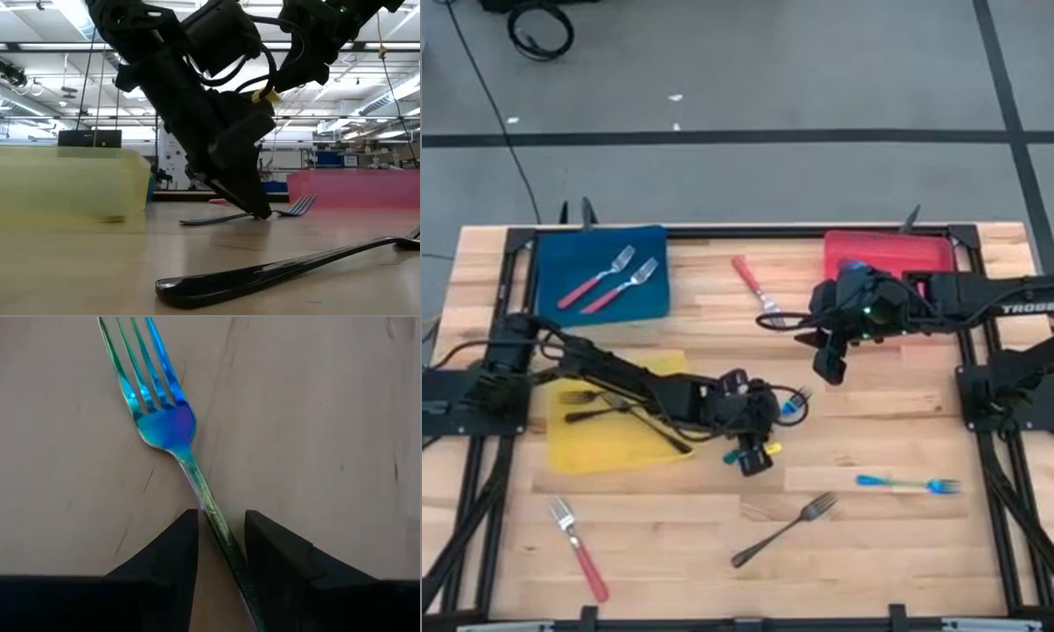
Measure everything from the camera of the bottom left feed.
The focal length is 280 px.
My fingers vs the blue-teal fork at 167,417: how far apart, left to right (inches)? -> left: 0.9 inches
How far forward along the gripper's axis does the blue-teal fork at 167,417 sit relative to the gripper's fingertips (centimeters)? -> 2.2 centimeters
